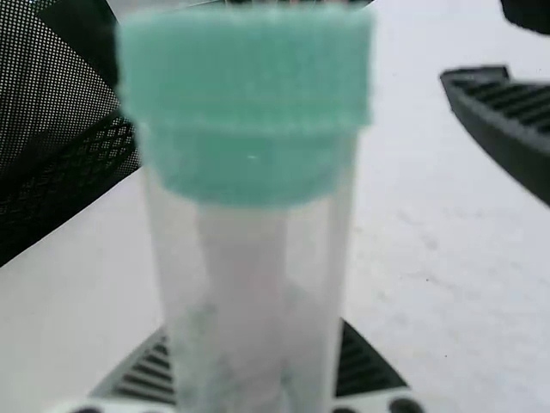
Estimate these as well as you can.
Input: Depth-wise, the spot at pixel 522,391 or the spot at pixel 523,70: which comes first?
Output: The spot at pixel 522,391
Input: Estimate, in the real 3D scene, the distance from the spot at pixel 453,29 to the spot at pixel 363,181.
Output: 19.1 cm
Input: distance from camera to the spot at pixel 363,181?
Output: 27.5 cm
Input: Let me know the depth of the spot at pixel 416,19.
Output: 37.7 cm
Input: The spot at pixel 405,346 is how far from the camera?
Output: 20.4 cm
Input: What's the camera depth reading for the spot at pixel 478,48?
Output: 33.1 cm
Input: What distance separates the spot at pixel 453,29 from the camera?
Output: 35.4 cm
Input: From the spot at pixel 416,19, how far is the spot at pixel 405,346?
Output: 31.5 cm
